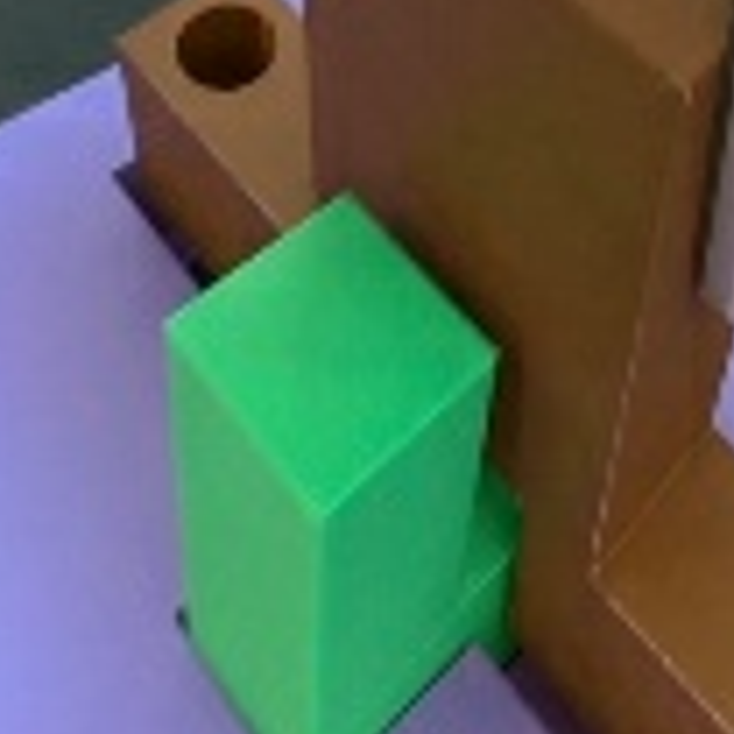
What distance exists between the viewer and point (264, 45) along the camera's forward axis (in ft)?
0.726

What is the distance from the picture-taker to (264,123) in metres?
0.202

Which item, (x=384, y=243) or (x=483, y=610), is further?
(x=483, y=610)

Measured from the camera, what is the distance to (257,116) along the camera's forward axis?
7.96 inches

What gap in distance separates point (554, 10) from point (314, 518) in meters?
0.051

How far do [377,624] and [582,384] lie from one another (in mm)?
38

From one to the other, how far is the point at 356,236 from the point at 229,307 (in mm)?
20

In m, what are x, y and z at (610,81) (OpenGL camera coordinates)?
(0.025, 0.022, -0.109)

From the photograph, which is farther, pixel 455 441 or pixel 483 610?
pixel 483 610

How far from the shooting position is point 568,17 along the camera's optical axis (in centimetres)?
11.0

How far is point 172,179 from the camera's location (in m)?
0.219

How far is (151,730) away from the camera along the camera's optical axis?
6.76 inches

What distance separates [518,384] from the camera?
0.494ft

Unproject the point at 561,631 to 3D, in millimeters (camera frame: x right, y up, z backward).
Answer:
(31, -31, -174)

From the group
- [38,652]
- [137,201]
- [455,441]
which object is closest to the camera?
[455,441]

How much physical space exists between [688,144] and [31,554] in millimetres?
123

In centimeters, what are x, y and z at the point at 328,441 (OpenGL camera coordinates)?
(-0.4, -0.6, -13.4)

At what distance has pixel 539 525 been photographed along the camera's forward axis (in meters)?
0.164

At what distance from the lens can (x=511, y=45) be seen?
0.393ft

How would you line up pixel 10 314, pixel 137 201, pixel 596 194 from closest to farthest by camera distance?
pixel 596 194
pixel 10 314
pixel 137 201

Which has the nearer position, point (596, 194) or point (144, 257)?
point (596, 194)

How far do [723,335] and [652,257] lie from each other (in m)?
0.037
